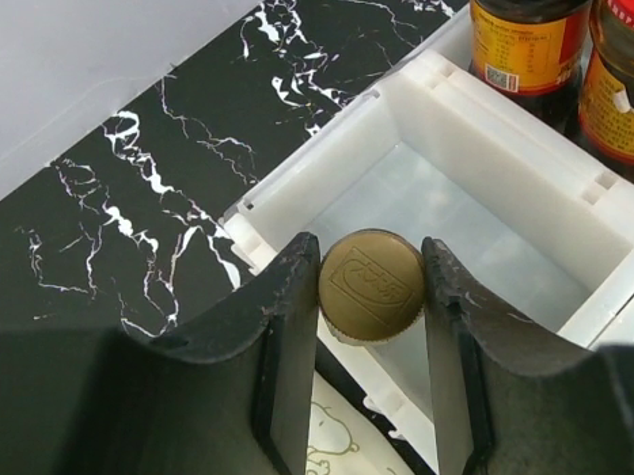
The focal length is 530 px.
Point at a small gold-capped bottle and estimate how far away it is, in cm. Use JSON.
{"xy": [371, 291], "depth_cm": 13.0}
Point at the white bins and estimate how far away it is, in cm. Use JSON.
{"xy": [497, 145], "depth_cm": 23.2}
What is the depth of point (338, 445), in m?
0.22
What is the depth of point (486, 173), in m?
0.26
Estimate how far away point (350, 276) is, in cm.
13.1
